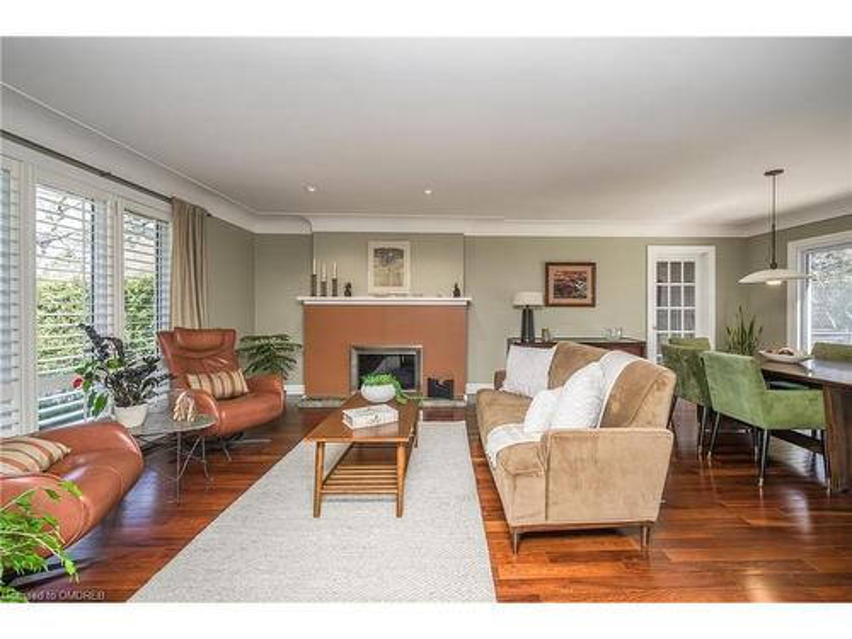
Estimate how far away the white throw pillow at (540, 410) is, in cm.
245.9
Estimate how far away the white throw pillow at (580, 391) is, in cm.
218.4
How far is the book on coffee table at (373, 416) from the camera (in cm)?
269.3
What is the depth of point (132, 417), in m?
2.706
